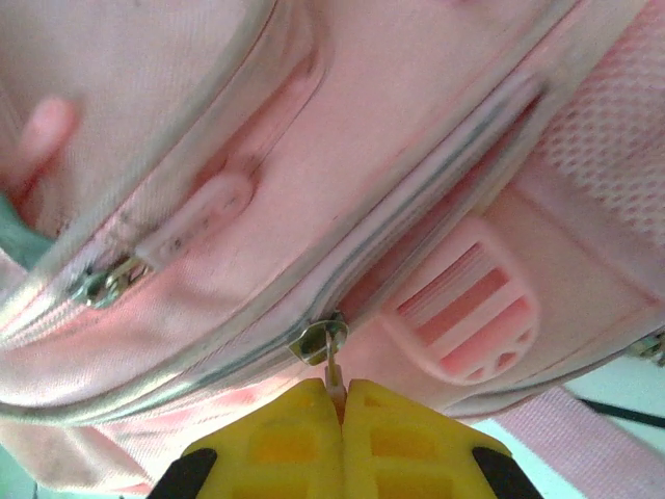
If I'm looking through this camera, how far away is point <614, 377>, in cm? 13.9 cm
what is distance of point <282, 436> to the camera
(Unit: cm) 7.1 cm
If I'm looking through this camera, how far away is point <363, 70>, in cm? 10.3 cm
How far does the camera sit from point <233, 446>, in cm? 6.5 cm
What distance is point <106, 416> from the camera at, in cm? 10.8 cm
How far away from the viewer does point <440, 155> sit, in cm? 9.8 cm
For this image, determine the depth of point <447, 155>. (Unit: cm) 9.7 cm
